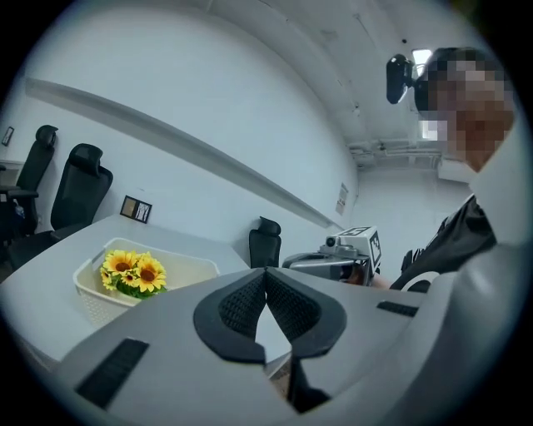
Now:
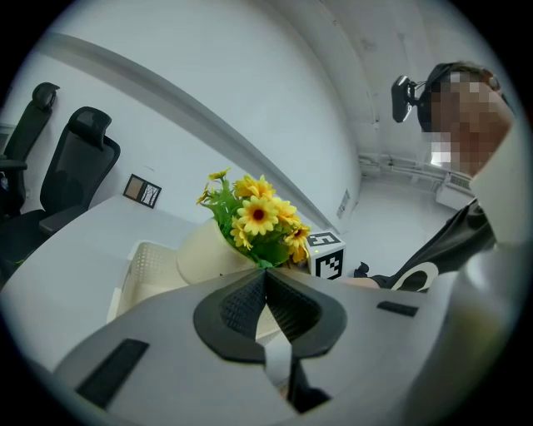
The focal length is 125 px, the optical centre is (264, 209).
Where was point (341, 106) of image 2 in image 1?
[319, 102]
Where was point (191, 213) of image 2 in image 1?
[182, 225]
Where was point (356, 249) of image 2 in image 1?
hidden
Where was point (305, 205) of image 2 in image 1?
[300, 207]
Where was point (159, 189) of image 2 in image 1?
[150, 206]
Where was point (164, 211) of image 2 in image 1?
[156, 225]
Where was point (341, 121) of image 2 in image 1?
[321, 116]
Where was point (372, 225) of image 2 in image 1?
[377, 216]
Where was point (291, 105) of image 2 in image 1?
[262, 110]
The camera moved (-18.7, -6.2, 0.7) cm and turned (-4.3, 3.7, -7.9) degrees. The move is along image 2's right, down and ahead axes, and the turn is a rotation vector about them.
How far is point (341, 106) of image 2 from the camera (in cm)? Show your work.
In image 1: (319, 102)
Lens distortion: too large to triangulate
Depth ~ 135.5 cm
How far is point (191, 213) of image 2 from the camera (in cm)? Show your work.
In image 1: (182, 225)
Lens distortion: too large to triangulate
Depth ~ 85.4 cm
